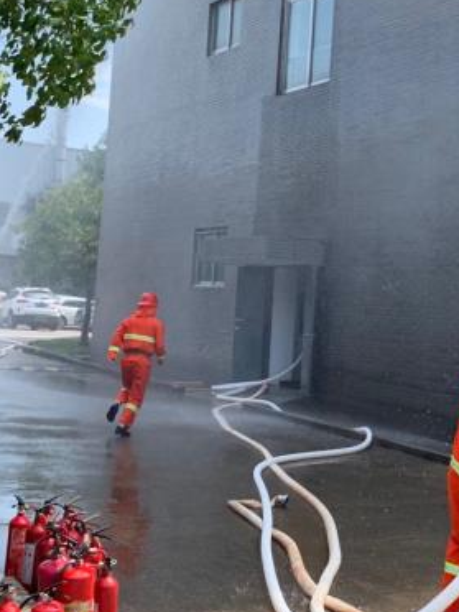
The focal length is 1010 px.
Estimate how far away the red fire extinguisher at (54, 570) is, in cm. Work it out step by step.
Endpoints: (62, 547), (39, 592)
Real size: about 23.8 cm
Size in the image = sqrt((62 - 39)^2 + (592 - 547)^2) = 51 px
Depth = focal length * real size / size in the image = 1010 * 23.8 / 51 = 471.3 cm
